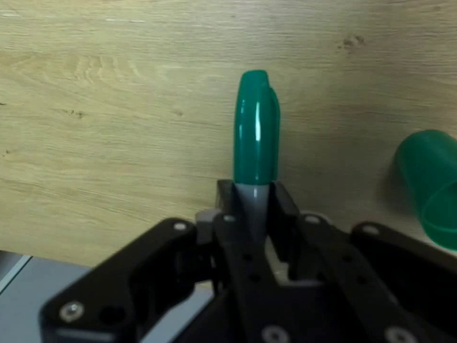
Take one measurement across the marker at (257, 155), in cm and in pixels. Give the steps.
True span ≈ 1.9 cm
Opposite edges: (233, 154), (277, 156)
Span in the image = sqrt((277 - 233)^2 + (156 - 154)^2) = 44 px
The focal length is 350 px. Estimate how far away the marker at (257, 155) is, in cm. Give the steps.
Depth = focal length * true span / span in the image = 350 * 1.9 / 44 = 15.1 cm
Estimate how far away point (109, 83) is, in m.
0.399
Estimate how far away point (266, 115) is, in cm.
15.2
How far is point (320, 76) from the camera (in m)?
0.346
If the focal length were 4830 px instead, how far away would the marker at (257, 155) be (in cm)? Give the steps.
Depth = focal length * true span / span in the image = 4830 * 1.9 / 44 = 208.6 cm
